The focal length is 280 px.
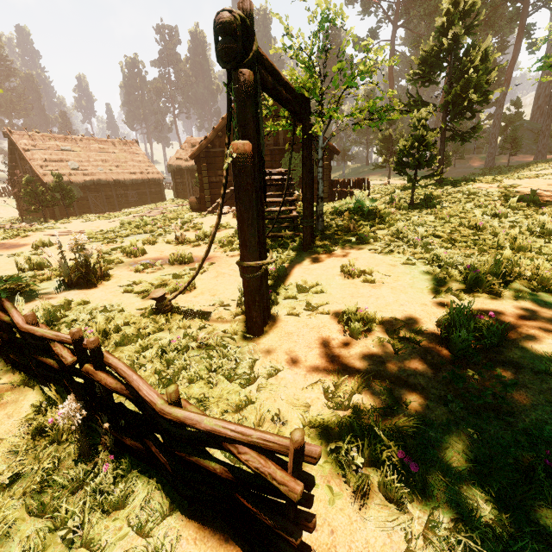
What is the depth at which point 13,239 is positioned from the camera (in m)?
10.6

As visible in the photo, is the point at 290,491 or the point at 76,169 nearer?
the point at 290,491

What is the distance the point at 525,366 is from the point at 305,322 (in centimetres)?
245

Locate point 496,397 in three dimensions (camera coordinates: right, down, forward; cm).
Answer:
(204, 112, 255)

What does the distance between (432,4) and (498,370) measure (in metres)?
42.2

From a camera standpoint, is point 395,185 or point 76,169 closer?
point 395,185

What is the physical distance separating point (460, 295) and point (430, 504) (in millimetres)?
3063

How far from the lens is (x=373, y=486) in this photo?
2016 mm

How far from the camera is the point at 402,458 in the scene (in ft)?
6.91

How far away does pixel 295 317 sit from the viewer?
4184 mm

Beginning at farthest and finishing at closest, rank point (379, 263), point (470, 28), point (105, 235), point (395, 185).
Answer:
point (395, 185) → point (470, 28) → point (105, 235) → point (379, 263)

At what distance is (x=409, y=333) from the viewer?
3.45m

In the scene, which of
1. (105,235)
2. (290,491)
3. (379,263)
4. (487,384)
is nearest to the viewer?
(290,491)

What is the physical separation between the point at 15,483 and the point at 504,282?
6194mm

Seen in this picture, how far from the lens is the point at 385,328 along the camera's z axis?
3623 mm

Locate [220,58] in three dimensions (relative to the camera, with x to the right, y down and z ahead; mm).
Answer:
(-600, -2347, 2975)

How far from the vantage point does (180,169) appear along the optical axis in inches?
1200

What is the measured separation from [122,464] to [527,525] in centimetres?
284

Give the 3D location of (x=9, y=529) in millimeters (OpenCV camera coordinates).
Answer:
(-1856, 1760, 1919)

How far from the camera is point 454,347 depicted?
3062mm

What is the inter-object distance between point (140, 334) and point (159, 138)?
8849 cm

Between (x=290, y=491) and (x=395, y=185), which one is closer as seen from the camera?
(x=290, y=491)

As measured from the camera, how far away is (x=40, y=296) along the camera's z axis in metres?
5.35
